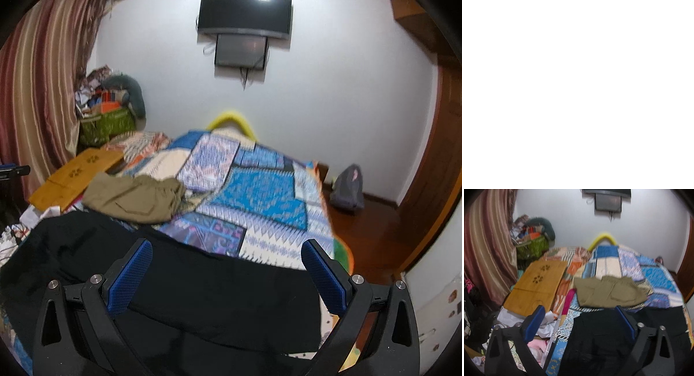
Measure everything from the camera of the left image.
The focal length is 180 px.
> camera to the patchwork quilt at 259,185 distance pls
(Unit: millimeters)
557 millimeters
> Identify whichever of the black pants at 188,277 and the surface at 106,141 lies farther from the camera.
The surface at 106,141
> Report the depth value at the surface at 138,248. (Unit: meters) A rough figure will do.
0.10 meters
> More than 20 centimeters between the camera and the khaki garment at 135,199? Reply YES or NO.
YES
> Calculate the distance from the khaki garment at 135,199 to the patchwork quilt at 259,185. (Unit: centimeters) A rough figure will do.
38 centimeters
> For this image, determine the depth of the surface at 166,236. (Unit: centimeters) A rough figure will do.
33 centimeters
